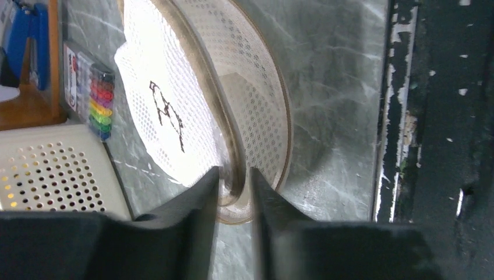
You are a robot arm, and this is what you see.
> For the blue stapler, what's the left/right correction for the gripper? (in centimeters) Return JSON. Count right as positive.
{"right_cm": -33}
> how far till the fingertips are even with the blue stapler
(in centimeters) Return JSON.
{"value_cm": 29}
